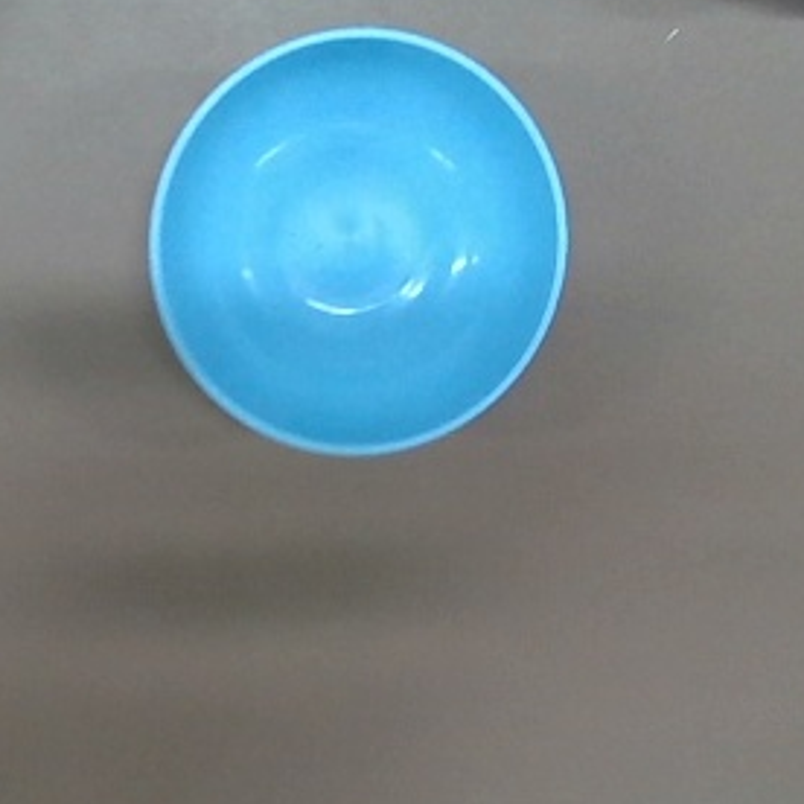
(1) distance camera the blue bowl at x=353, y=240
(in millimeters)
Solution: The blue bowl at x=353, y=240 sits about 402 millimeters away.
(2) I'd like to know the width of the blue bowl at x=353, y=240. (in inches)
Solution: About 5.3 inches across.
